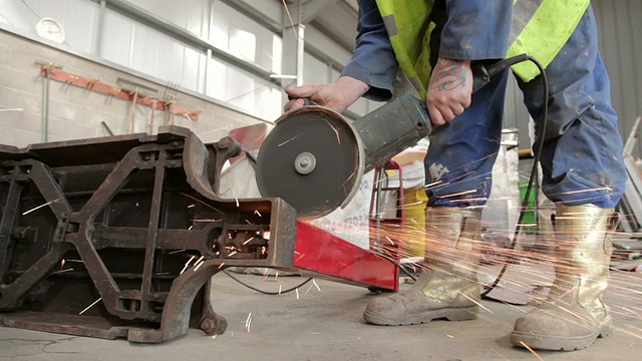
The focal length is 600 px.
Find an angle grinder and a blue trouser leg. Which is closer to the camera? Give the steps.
Angle grinder: at (340, 148), depth ≈ 113.0 cm
Blue trouser leg: at (578, 124), depth ≈ 126.1 cm
Depths: 113.0 < 126.1
Answer: angle grinder
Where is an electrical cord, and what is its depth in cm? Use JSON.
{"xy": [532, 169], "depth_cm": 145.5}
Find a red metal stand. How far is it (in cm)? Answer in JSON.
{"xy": [342, 260], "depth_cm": 139.9}
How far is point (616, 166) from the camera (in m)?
1.255
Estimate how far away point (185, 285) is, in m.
1.049
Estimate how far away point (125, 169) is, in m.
1.138
